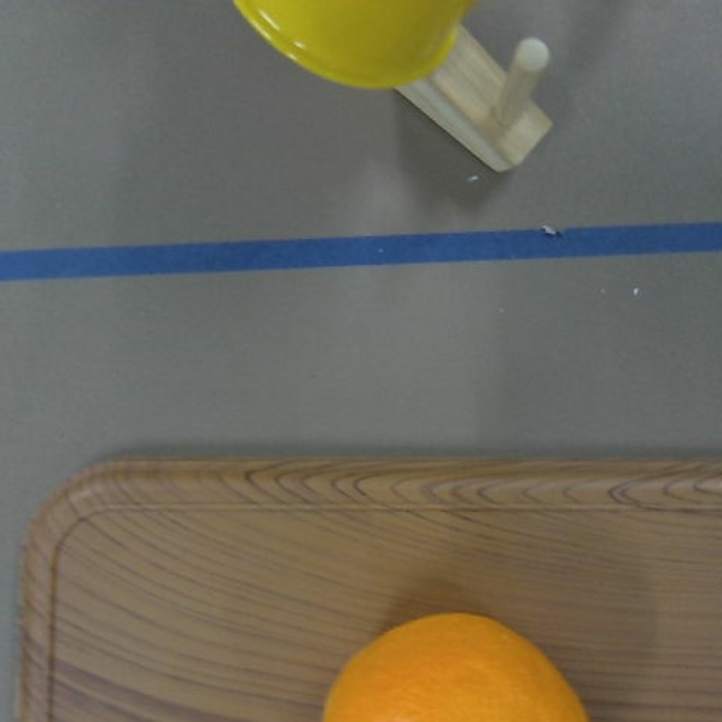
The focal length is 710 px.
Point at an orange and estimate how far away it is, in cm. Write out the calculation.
Pixel: (445, 670)
Endpoints: (341, 672), (558, 672)
Span in pixels = 558 - 341 = 217 px
Actual span ≈ 5.8 cm
Distance = focal length * actual span / span in pixels = 710 * 5.8 / 217 = 19.0 cm
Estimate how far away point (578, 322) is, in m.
0.24
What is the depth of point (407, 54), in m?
0.18
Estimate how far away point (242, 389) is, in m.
0.24
